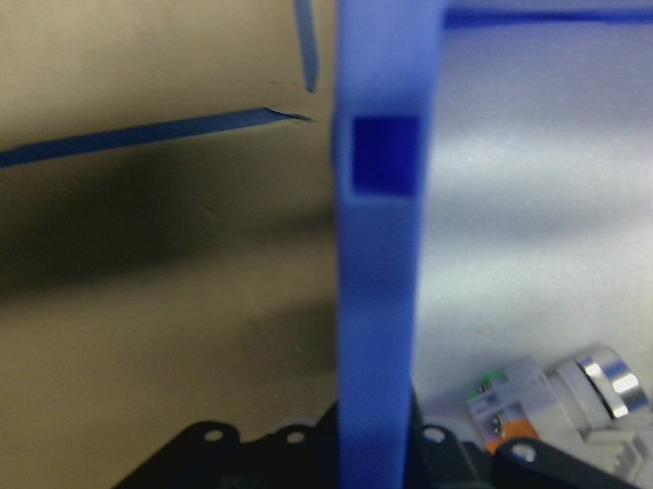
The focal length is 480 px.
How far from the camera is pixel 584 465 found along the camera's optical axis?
0.328ft

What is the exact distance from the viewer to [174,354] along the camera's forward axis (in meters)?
0.311

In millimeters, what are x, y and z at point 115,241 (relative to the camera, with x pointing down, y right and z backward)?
(-2, -125, -284)

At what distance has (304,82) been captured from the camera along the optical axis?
276 millimetres

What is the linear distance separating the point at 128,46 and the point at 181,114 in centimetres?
4.3

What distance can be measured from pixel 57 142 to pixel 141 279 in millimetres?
91

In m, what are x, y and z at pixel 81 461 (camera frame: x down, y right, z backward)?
(0.147, -0.165, -0.322)

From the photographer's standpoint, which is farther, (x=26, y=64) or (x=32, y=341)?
(x=32, y=341)

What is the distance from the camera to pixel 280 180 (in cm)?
29.0

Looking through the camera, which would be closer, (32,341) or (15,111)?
(15,111)

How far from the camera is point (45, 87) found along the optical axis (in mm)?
255

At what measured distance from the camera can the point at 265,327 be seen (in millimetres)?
316

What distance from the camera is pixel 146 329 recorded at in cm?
30.3

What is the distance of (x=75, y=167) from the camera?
26.8 cm

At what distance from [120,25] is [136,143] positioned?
6.2 centimetres

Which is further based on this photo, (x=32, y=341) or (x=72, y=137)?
(x=32, y=341)

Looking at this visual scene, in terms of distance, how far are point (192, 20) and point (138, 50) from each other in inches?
1.33
